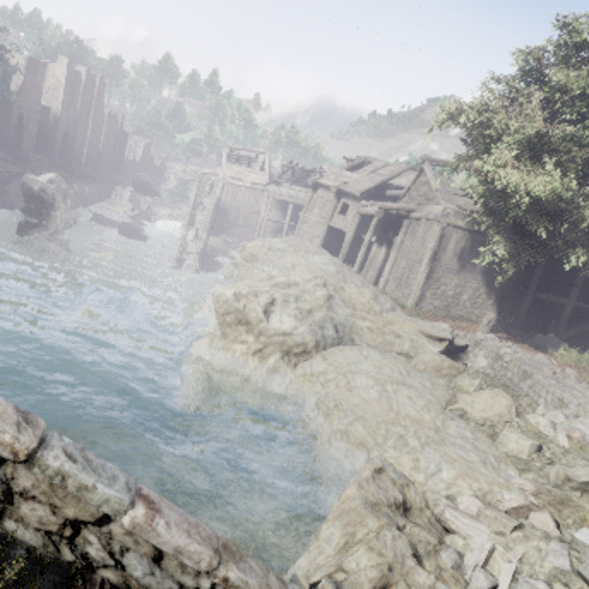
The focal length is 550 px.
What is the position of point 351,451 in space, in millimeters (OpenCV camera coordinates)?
(1315, 3705, 12526)

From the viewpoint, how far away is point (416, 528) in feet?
28.5

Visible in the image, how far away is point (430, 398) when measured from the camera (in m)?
14.1

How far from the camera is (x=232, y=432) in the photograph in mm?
14441

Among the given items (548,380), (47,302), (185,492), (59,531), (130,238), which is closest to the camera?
(59,531)

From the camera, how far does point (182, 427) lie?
583 inches

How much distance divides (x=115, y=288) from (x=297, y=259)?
9.94 metres

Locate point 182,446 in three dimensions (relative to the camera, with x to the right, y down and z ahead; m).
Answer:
(-2.98, 4.04, 13.92)

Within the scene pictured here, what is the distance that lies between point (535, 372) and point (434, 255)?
14.8m

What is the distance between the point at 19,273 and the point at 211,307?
29.2ft

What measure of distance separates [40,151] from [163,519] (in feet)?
247

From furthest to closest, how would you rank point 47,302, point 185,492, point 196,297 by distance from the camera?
point 196,297 → point 47,302 → point 185,492

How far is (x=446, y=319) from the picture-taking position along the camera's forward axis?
2932cm

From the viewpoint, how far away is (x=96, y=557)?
3342 millimetres

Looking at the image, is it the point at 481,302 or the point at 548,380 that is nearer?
the point at 548,380

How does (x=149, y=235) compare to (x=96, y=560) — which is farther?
(x=149, y=235)

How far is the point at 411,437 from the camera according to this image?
11.3m

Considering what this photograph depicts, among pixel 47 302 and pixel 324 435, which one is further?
pixel 47 302

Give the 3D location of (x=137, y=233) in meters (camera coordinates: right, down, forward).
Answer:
(-13.82, -5.05, 48.14)

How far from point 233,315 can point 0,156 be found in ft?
171

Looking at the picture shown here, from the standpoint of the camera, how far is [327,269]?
28616 millimetres

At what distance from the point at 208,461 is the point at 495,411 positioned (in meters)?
7.36

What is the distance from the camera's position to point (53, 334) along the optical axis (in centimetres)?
1766
